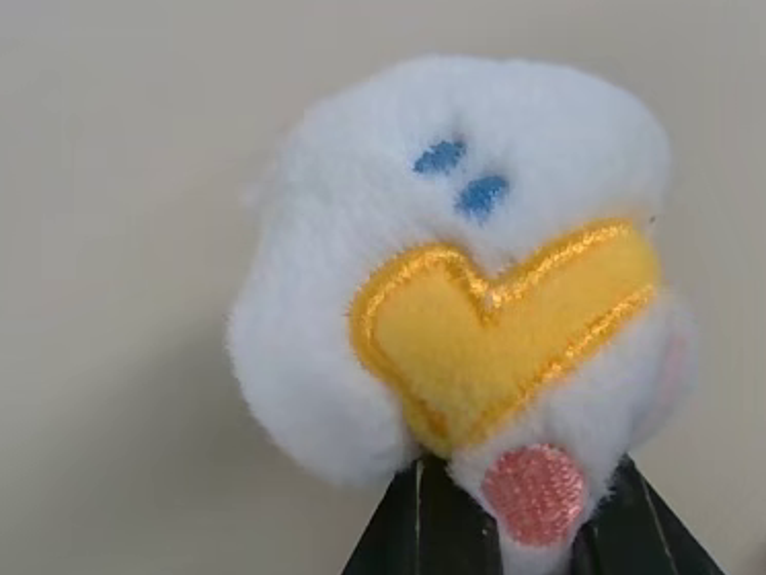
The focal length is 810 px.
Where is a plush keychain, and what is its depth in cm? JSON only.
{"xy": [469, 298], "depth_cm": 7.4}
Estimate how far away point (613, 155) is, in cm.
8.0
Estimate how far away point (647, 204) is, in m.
0.08
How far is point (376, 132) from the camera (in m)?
0.08
